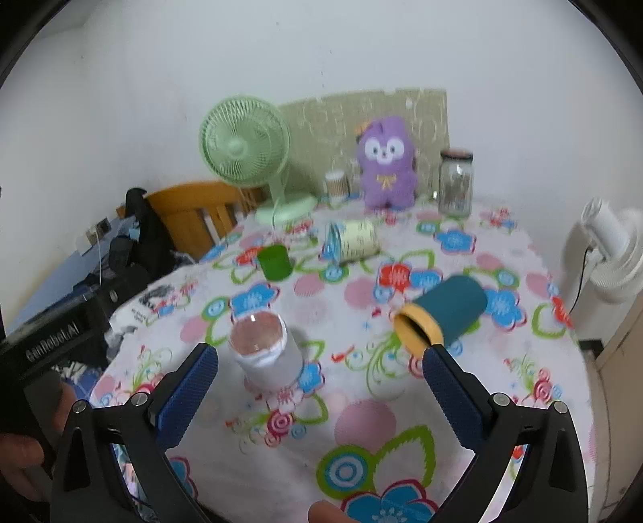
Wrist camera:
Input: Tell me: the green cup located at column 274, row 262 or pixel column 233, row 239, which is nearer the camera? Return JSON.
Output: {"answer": "green cup located at column 274, row 262"}
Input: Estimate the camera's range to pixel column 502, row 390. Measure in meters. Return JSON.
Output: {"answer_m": 0.186}
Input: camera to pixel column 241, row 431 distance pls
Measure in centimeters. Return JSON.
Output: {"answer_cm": 21.7}
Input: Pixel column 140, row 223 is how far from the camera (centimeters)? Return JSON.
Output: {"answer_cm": 78.3}
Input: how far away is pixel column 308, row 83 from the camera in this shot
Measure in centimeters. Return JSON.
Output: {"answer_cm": 50.0}
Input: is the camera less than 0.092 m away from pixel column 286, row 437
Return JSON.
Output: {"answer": false}
